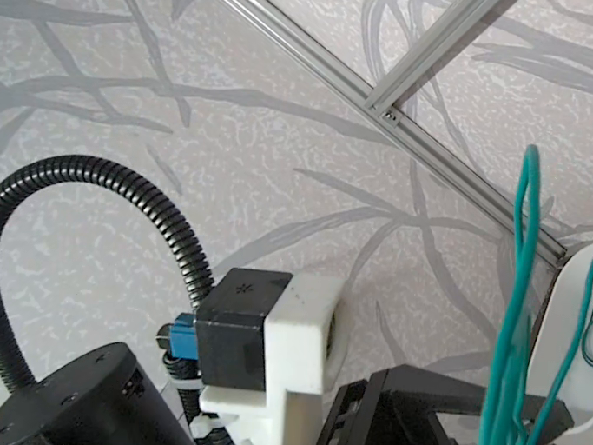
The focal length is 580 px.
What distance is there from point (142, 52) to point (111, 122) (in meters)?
0.10

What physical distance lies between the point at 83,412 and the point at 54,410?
12mm

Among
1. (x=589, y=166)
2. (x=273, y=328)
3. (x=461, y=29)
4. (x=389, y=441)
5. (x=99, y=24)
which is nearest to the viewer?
(x=273, y=328)

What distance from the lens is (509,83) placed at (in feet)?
2.32

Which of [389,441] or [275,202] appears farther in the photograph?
[275,202]

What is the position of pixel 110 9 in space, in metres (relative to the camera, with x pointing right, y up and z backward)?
(-0.234, 0.274, -0.886)

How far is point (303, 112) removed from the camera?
0.92 m

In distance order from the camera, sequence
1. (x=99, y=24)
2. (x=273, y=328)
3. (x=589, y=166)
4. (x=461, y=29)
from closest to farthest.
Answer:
(x=273, y=328), (x=461, y=29), (x=589, y=166), (x=99, y=24)

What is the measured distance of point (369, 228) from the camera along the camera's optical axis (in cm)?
91.1

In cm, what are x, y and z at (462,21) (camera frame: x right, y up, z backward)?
(18.3, 21.2, -62.3)

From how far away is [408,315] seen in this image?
35.53 inches

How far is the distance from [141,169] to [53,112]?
11.8 centimetres

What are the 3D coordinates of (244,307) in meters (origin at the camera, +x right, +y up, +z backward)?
(-0.014, -0.025, -0.210)

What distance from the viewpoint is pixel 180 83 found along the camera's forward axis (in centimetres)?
88.8

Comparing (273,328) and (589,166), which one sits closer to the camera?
(273,328)

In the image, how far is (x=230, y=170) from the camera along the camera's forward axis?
88.5 centimetres

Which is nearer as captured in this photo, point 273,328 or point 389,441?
point 273,328

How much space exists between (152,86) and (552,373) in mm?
640

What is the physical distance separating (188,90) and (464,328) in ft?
1.72

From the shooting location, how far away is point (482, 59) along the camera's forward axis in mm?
706

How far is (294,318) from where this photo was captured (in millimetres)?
202

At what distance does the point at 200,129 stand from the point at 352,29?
0.807ft

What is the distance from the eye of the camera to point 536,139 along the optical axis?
764mm
